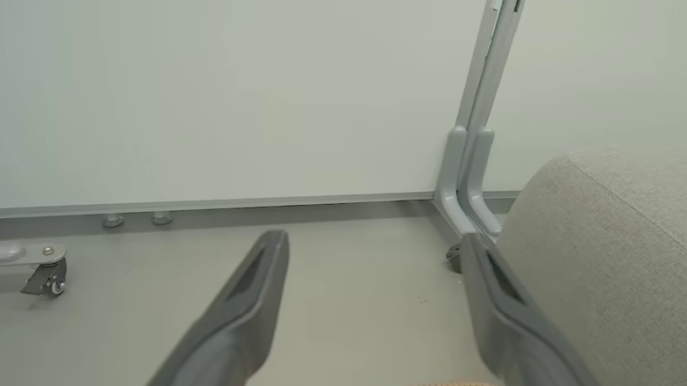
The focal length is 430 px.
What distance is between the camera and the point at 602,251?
0.482 m

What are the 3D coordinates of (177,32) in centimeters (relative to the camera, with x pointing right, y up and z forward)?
(-25.1, 24.5, 67.8)

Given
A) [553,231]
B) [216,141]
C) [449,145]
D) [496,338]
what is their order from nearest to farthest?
[496,338]
[553,231]
[216,141]
[449,145]

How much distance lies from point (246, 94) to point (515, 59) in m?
0.516

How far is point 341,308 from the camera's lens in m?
0.734

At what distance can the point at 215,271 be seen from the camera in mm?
782

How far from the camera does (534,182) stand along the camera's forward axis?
62.1 cm

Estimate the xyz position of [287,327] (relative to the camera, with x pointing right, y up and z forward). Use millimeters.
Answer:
(-89, -217, 682)

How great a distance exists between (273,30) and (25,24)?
348 mm

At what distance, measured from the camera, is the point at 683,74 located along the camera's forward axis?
94.9cm

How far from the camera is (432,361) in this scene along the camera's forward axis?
2.139 ft

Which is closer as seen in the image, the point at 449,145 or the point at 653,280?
the point at 653,280

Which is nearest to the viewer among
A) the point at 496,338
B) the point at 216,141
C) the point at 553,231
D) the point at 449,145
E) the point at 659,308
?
the point at 496,338

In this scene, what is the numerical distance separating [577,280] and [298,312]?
42.9cm

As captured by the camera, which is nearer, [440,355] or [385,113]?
[440,355]

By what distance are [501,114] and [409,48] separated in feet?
0.850

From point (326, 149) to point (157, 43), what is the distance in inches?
13.15

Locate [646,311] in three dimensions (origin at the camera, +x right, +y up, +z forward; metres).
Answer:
(0.313, -0.122, 0.419)

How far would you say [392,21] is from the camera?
2.461 ft

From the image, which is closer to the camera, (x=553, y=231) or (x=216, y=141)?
(x=553, y=231)

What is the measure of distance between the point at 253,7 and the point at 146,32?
16.3 centimetres

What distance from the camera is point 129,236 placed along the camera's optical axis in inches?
33.17

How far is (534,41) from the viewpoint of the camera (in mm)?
828
